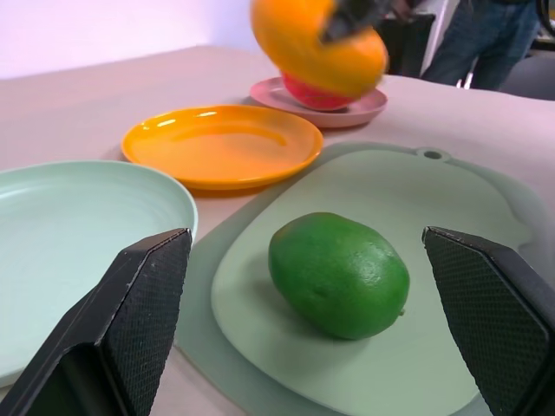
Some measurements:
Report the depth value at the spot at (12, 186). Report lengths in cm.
27.7 cm
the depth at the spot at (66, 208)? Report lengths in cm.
26.1 cm
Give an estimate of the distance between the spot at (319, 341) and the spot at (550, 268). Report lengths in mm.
165 mm
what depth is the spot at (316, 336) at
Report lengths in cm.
16.7 cm
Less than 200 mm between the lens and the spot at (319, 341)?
yes
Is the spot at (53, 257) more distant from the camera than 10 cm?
yes
